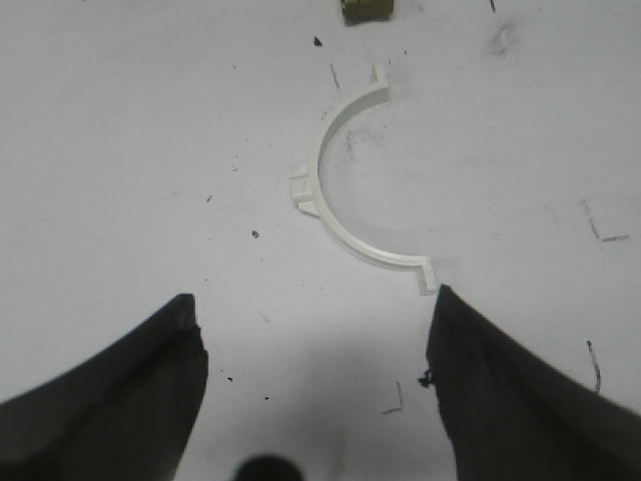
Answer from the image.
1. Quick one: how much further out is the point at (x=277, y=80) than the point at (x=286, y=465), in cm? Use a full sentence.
From the camera, the point at (x=277, y=80) is more distant than the point at (x=286, y=465) by 6.7 cm.
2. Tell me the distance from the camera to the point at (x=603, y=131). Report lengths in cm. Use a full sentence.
From the viewpoint of this photo, the point at (x=603, y=131) is 32.0 cm away.
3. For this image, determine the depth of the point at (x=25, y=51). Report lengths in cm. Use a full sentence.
From the lens, the point at (x=25, y=51) is about 34.7 cm away.
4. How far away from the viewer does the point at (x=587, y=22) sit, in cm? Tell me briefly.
The point at (x=587, y=22) is at a depth of 34.5 cm.
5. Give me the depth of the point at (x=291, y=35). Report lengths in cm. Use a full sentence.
The camera sees the point at (x=291, y=35) at a depth of 34.7 cm.
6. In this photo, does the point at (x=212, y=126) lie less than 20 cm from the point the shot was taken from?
No
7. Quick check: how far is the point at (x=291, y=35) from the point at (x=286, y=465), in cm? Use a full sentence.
Measured in 3D, the distance from the point at (x=291, y=35) to the point at (x=286, y=465) is 27.4 cm.
